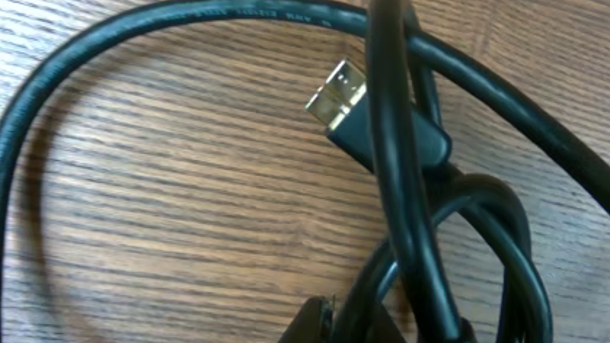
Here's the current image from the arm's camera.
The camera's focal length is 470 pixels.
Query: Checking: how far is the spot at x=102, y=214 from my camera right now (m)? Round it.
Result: 0.12 metres
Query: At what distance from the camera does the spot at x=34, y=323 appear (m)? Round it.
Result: 0.12 metres
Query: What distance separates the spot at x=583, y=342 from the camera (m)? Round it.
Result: 0.14 metres
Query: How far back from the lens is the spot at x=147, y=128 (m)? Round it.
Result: 0.12 metres
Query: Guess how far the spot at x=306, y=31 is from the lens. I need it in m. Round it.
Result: 0.12 metres
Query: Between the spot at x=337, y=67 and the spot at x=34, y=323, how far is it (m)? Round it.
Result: 0.10 metres
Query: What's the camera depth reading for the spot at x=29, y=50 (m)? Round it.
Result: 0.11 metres
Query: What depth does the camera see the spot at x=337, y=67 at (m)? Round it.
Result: 0.12 metres
